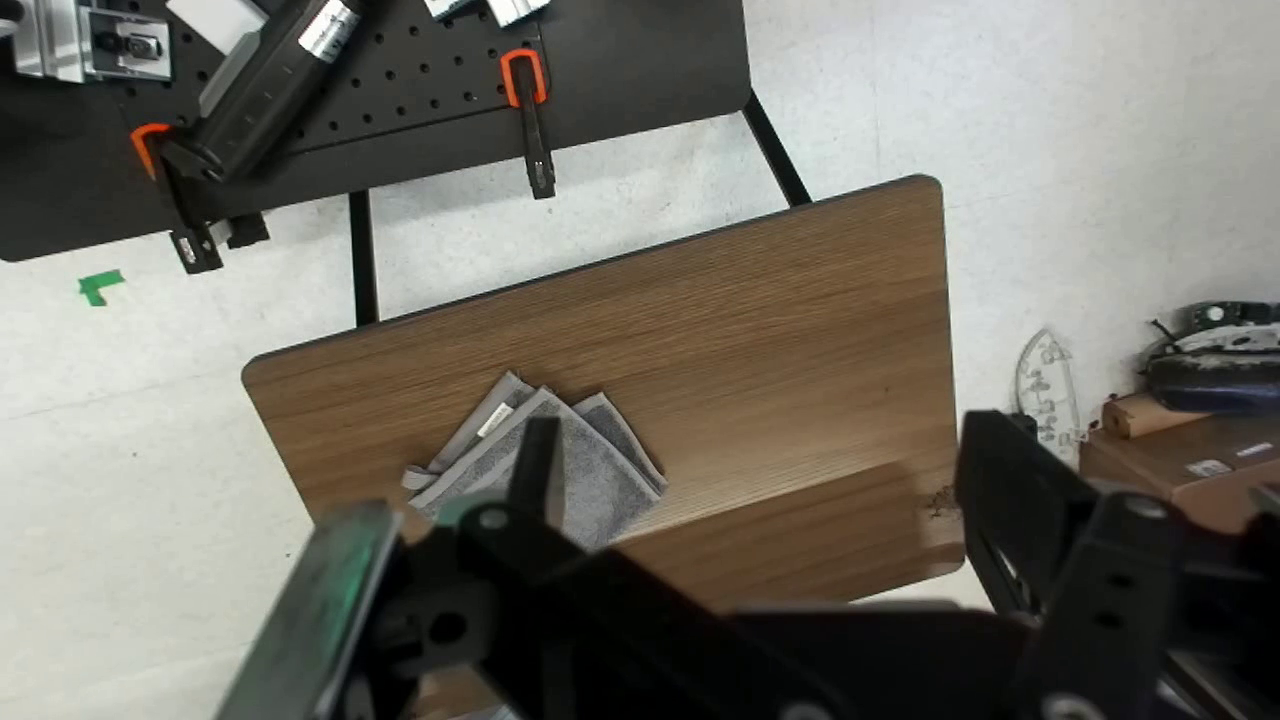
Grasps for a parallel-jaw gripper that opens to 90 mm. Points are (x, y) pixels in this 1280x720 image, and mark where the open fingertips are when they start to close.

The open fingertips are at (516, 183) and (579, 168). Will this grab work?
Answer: No

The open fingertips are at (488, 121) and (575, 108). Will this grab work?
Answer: Yes

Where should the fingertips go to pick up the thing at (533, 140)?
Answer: [[501, 119], [562, 109]]

